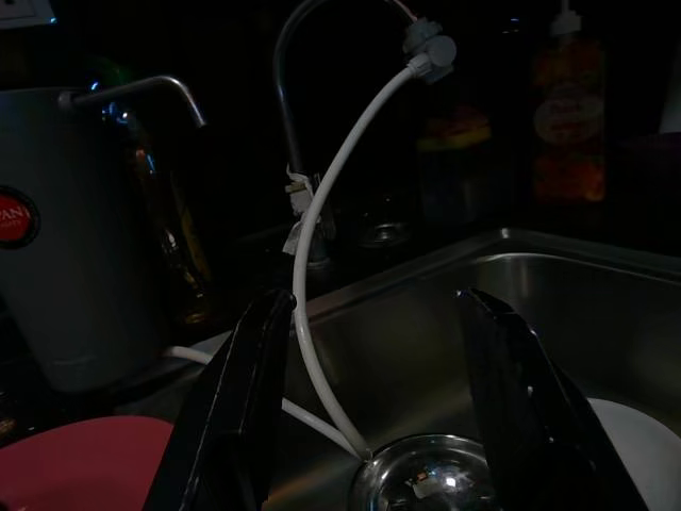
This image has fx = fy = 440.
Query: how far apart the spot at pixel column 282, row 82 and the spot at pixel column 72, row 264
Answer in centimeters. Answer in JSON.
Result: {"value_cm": 25.8}
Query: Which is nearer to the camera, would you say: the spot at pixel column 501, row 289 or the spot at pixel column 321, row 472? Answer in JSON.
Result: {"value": "spot at pixel column 321, row 472"}
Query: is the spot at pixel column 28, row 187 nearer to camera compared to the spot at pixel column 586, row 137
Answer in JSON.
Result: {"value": true}
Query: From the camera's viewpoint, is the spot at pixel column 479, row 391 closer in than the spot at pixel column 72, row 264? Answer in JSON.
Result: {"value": true}
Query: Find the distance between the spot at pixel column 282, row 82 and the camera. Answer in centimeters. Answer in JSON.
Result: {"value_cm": 43.9}
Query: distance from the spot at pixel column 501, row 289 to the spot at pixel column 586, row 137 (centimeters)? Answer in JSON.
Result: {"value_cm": 20.8}
